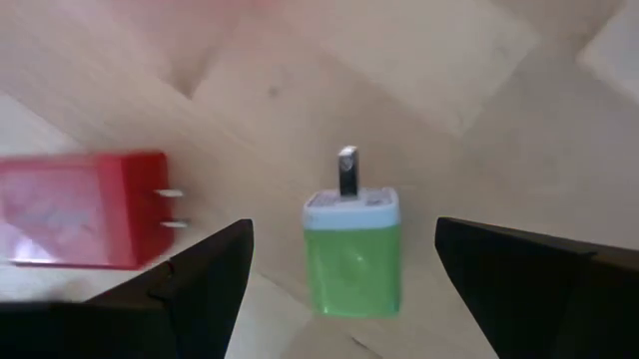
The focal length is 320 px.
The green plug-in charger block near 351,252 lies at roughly 0.10 m from the camera.
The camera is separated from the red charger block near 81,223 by 0.12 m.
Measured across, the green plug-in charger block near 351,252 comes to 0.03 m.
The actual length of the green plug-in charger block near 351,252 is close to 0.06 m.
